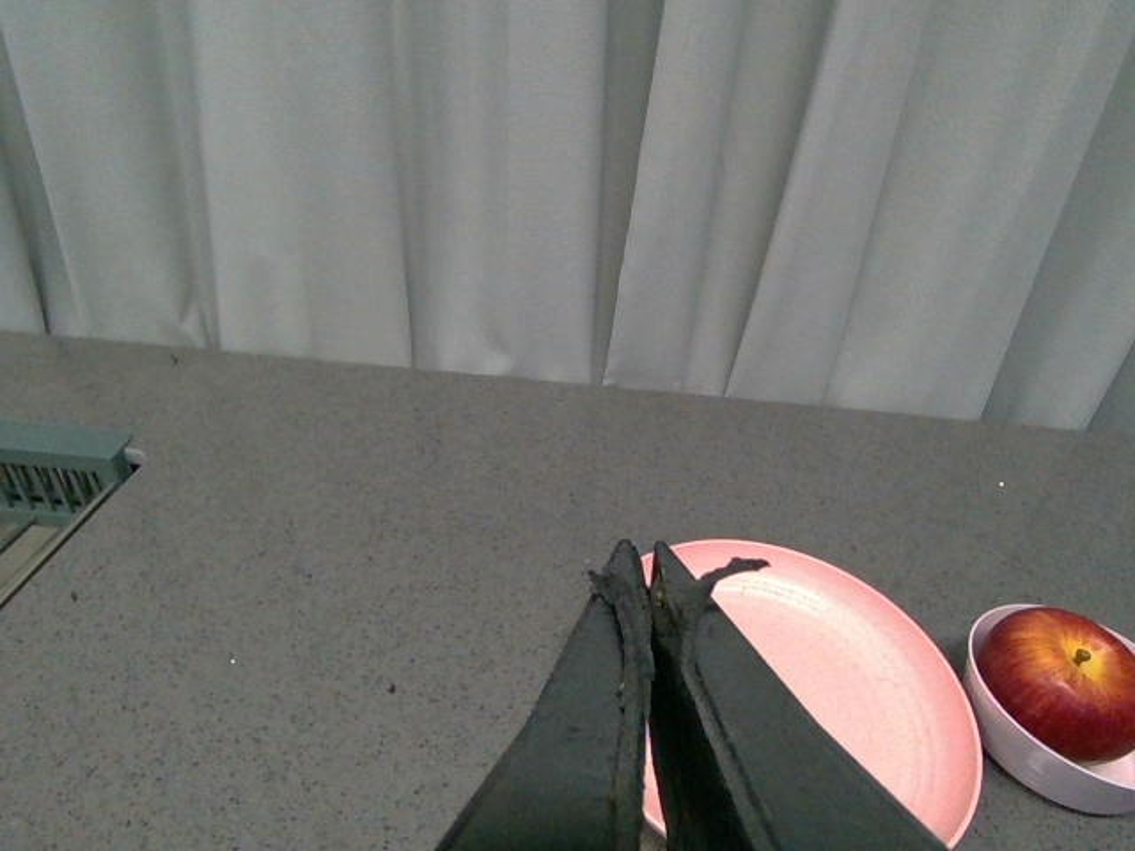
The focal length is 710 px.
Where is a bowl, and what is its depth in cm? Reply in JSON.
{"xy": [1102, 788], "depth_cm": 35.7}
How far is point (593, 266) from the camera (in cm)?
68.0
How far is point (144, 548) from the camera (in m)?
0.503
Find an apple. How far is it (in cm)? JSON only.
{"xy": [1057, 672], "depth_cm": 37.6}
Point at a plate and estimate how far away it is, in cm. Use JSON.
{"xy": [853, 656], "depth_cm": 44.9}
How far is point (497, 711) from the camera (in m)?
0.405
